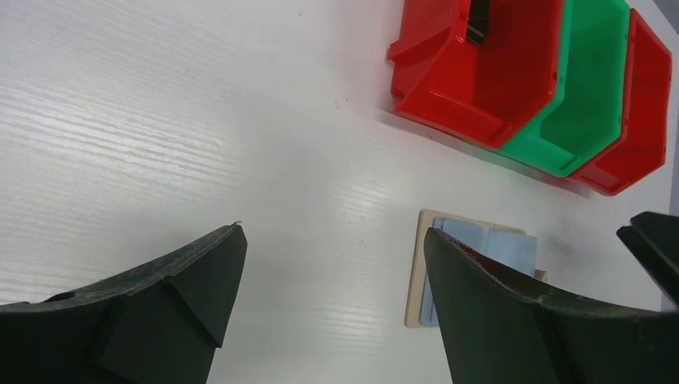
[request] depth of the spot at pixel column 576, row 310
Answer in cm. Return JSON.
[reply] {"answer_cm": 6.1}
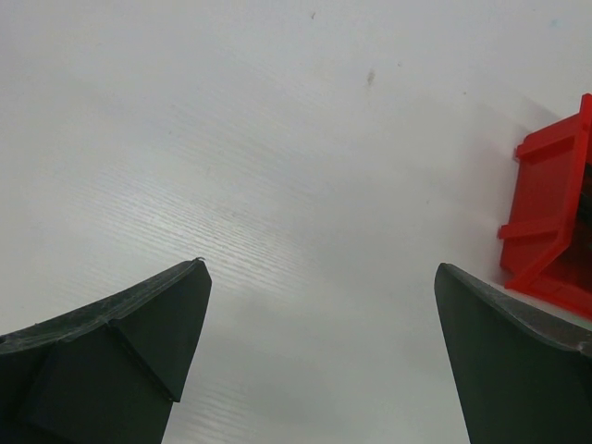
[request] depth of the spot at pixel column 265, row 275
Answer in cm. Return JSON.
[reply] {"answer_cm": 31.2}
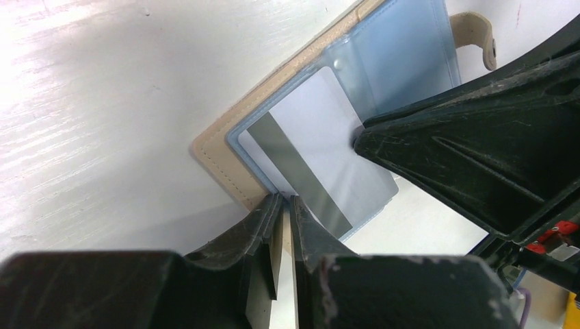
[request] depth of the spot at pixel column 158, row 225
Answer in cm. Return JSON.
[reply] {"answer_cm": 12.7}
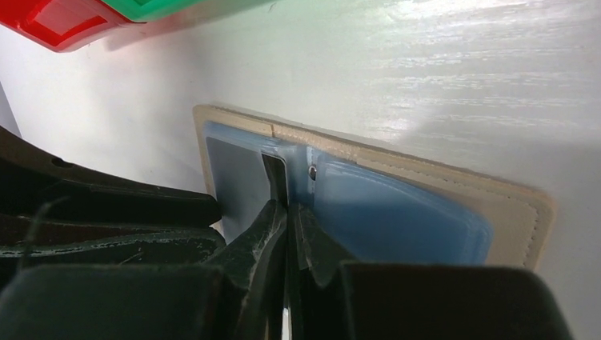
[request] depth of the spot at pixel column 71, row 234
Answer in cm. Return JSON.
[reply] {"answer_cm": 14.0}
